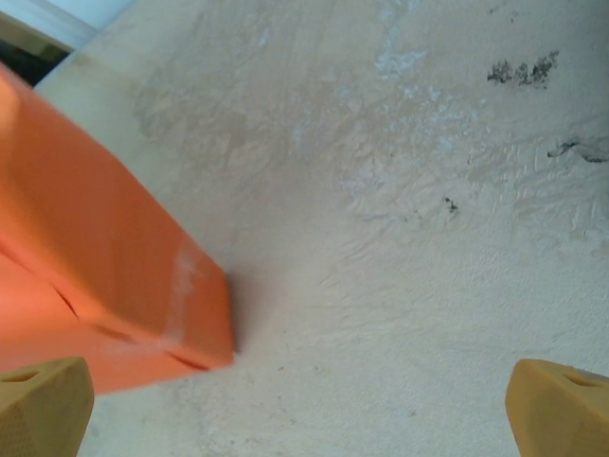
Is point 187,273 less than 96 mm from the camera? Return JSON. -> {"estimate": false}
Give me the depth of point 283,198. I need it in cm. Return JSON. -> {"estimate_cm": 28.5}
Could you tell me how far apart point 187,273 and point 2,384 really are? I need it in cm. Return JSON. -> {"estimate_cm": 14.8}
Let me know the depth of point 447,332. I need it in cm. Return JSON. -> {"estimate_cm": 20.6}
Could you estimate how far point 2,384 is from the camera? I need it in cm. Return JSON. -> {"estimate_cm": 7.7}
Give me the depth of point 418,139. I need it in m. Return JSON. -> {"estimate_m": 0.234}
